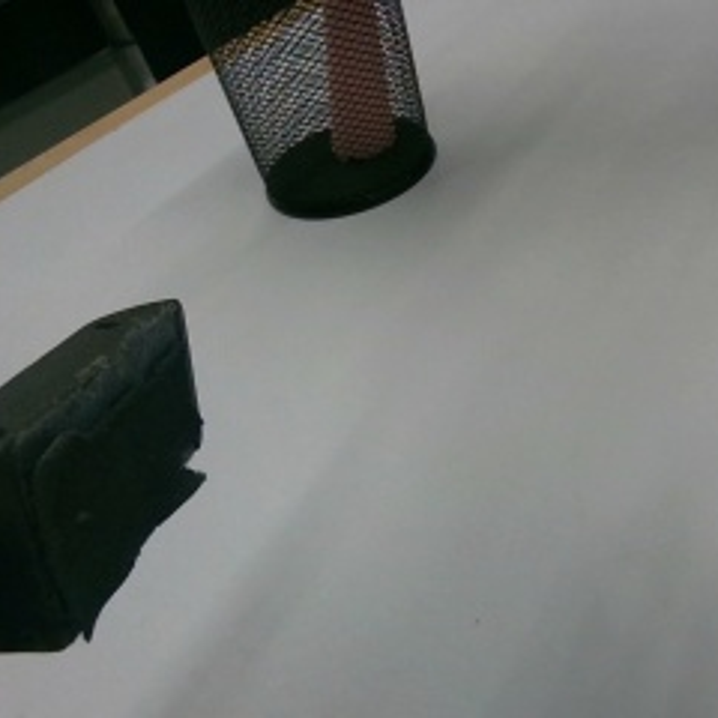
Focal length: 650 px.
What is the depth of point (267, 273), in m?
0.266
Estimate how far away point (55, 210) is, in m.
0.358
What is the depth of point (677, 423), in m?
0.172
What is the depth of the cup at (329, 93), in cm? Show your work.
Real span ≈ 7.8 cm
Endpoints: (234, 116), (414, 73)
Span in the image = √((414 - 234)² + (116 - 73)²) = 185 px
Distance from the camera = focal length · real span / span in the image = 650 · 7.8 / 185 = 27.4 cm
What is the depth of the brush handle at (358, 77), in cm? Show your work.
Real span ≈ 2.4 cm
Endpoints: (326, 80), (383, 76)
Span in the image = √((383 - 326)² + (80 - 76)²) = 57 px
Distance from the camera = focal length · real span / span in the image = 650 · 2.4 / 57 = 27.4 cm
